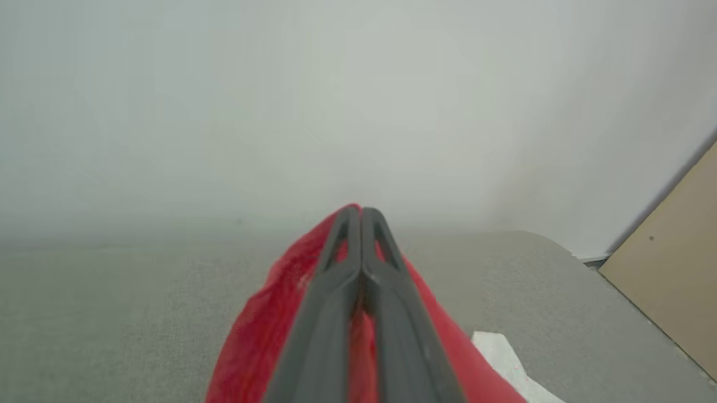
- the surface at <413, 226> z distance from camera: 676 mm
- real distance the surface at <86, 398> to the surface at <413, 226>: 548 mm
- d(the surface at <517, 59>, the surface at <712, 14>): 478 mm
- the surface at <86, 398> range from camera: 205 mm
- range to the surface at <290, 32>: 380 mm
